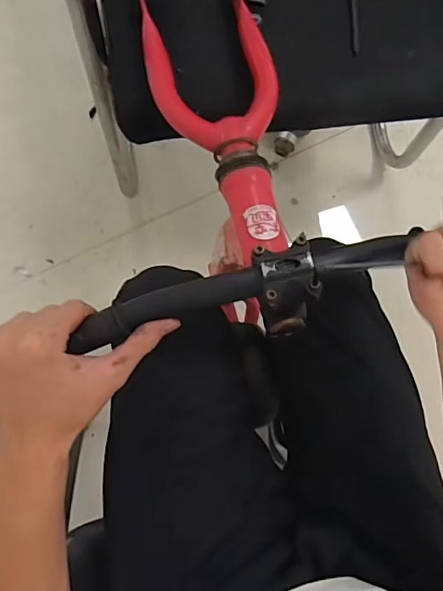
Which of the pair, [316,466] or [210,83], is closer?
[316,466]

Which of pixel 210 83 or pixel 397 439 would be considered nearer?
pixel 397 439

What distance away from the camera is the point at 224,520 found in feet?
1.439

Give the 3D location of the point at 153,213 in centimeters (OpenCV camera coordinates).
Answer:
(-13.1, -16.2, 95.8)

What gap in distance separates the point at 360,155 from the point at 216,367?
0.701 meters

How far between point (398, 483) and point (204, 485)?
0.592ft

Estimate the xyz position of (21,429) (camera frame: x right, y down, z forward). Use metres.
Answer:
(-0.132, 0.090, 0.334)

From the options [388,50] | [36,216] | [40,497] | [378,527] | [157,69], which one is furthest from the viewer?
[36,216]

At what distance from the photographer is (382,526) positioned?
0.414 m

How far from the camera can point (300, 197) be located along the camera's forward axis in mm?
976

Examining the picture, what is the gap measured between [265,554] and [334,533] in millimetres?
66

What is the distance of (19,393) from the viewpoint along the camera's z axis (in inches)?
12.83

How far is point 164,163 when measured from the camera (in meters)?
0.940

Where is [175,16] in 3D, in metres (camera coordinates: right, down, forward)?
(-0.047, -0.295, 0.513)

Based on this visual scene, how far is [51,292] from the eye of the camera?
0.916 meters

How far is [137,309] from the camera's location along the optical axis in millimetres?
363

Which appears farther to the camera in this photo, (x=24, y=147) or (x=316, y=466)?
(x=24, y=147)

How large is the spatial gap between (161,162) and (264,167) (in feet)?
1.810

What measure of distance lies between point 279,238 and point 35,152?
748 millimetres

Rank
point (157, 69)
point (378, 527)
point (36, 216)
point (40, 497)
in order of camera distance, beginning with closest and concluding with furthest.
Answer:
1. point (40, 497)
2. point (378, 527)
3. point (157, 69)
4. point (36, 216)

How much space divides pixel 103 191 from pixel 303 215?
15.75 inches

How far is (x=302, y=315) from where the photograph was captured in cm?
38.0

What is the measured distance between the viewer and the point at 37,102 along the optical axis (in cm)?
97.3
